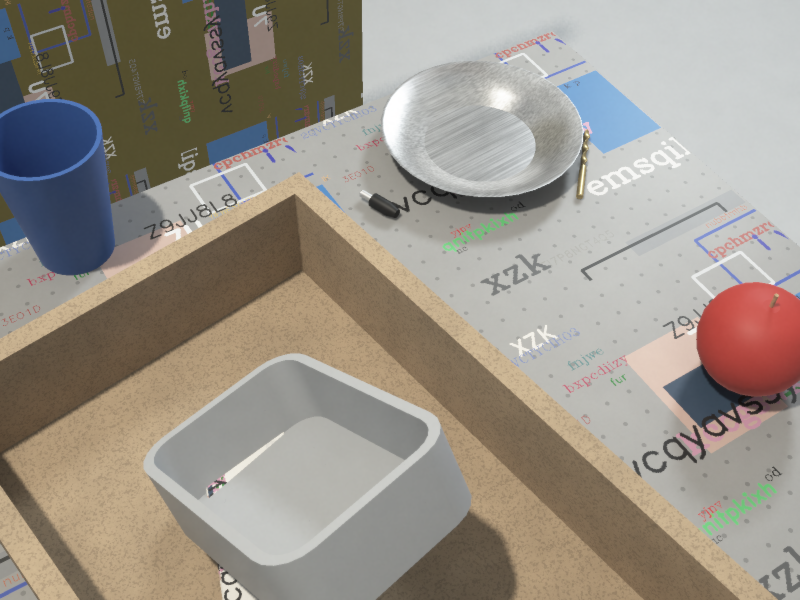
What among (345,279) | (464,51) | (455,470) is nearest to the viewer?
(455,470)

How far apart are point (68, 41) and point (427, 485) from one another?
0.74 metres

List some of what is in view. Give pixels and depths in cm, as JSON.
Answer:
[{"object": "cup", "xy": [62, 199], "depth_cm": 62.8}]

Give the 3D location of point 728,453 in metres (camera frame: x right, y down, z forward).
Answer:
(0.196, 0.091, 0.615)

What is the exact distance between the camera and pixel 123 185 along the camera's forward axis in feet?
3.88

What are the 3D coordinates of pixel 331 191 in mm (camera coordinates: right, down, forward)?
(-49, -78, 746)

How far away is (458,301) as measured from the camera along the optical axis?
684 millimetres

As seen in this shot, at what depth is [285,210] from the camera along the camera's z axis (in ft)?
2.11

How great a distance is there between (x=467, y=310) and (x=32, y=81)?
58.0 centimetres

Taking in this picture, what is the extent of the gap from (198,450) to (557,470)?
0.627 ft

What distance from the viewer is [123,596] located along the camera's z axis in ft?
1.80

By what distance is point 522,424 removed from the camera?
56.0 centimetres

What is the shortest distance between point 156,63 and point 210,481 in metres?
0.66

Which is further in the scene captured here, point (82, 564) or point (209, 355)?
point (209, 355)

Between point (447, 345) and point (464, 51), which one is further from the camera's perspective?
point (464, 51)

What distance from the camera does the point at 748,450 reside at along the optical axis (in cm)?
61.7

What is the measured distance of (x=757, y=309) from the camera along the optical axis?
0.60 meters

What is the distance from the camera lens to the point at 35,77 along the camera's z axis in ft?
3.36
